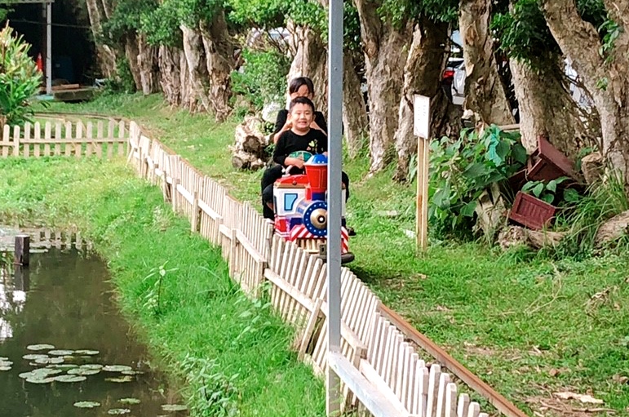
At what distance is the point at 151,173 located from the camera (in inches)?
728

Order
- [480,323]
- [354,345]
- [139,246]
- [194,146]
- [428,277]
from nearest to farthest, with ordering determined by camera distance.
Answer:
[354,345] → [480,323] → [428,277] → [139,246] → [194,146]

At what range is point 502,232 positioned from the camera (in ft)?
37.8

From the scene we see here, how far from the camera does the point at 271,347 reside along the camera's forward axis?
865 centimetres

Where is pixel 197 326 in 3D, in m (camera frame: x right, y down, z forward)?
(-0.98, 0.99, 10.10)

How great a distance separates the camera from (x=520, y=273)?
34.0ft

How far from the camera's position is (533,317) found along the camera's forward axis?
29.3ft

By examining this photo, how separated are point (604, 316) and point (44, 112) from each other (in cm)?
2661

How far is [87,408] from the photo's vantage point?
8.58 meters

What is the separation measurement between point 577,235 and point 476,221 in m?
1.42

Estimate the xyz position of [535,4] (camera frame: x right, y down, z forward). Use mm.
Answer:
(2146, -1980, 11717)

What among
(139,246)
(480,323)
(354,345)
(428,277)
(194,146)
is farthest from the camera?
(194,146)

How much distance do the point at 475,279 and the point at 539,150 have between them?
2.00 meters

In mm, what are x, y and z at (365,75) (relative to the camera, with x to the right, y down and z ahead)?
(760, -1967, 17833)

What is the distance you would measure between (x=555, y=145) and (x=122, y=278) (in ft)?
15.7

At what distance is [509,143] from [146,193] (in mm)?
7034

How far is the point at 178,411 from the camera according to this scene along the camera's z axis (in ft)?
27.9

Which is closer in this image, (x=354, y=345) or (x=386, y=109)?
(x=354, y=345)

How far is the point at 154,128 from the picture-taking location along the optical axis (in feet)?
92.9

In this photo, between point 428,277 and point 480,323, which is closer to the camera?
point 480,323

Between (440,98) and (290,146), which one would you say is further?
(440,98)

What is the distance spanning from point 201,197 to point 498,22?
12.3 ft

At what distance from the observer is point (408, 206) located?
13.8m
